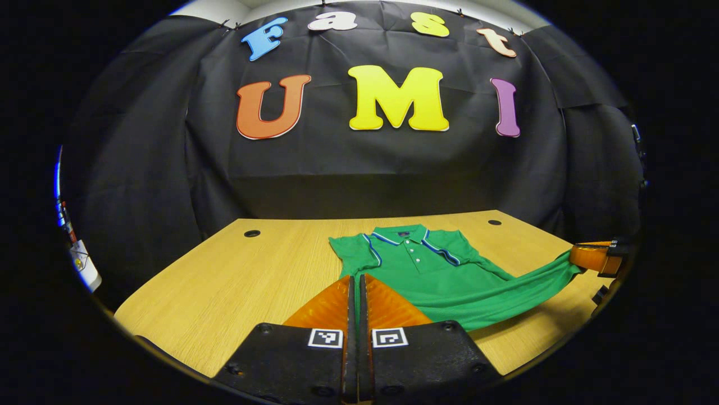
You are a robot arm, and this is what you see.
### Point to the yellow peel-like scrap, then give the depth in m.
Yellow peel-like scrap not visible

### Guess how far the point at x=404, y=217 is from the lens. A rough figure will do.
Approx. 0.62 m

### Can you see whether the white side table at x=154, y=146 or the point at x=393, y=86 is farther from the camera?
Not in view

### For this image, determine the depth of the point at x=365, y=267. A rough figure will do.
Approx. 0.34 m

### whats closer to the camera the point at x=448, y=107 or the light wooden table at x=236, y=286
The light wooden table at x=236, y=286

